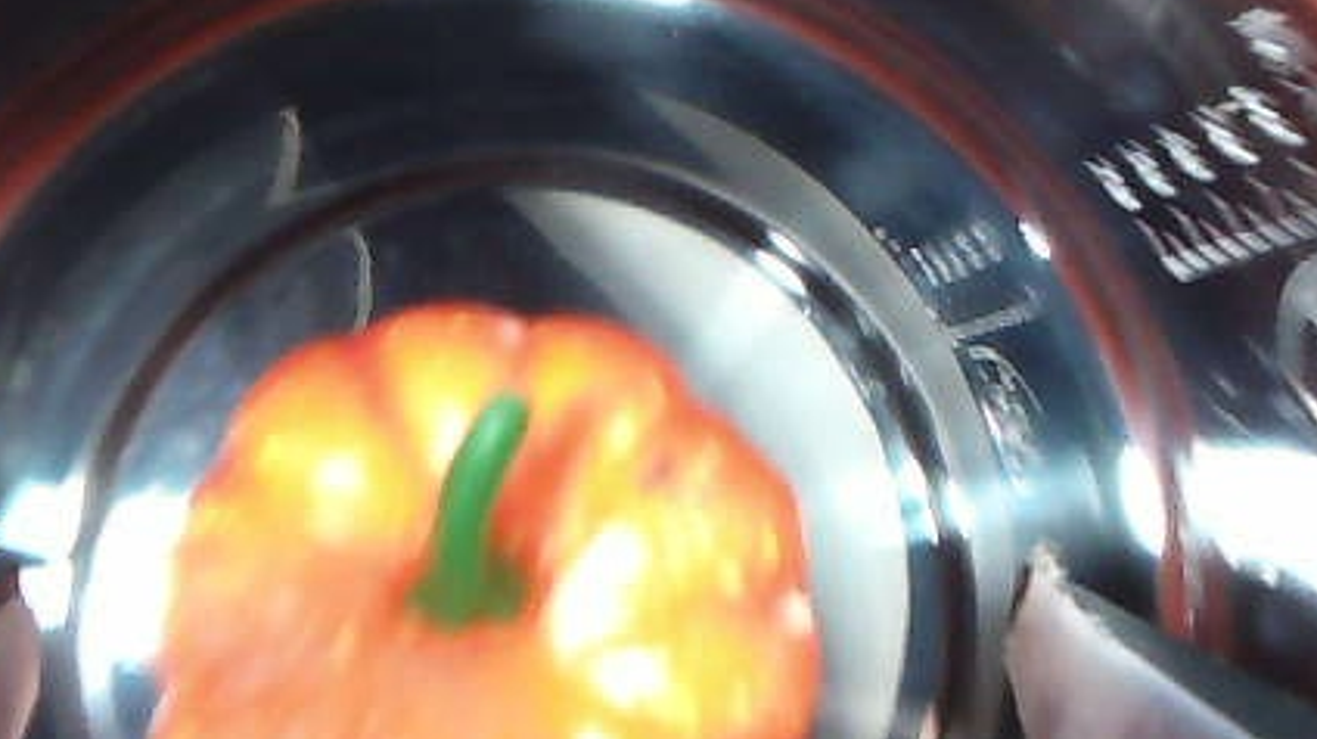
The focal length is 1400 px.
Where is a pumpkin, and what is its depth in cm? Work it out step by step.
Pixel: (492, 653)
Edge pixels: (166, 625), (815, 695)
Size in the image = √((815 − 166)² + (695 − 625)²) = 653 px
Real size ≈ 6.9 cm
Distance from the camera = focal length × real size / size in the image = 1400 × 6.9 / 653 = 14.8 cm
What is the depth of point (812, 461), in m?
0.214
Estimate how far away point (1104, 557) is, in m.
0.193
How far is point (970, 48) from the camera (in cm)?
17.6
